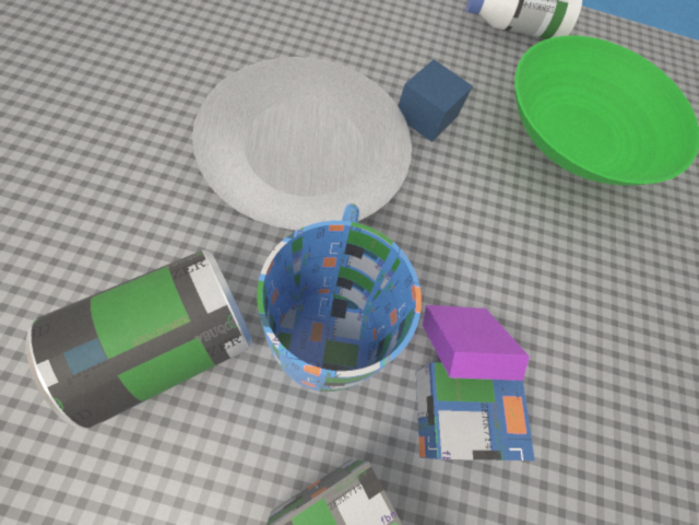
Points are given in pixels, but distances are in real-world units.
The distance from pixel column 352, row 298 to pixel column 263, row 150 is 161 mm.
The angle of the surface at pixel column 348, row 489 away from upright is 90 deg.
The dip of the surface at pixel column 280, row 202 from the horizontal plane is 21 deg.
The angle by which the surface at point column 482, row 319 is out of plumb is 43 deg.
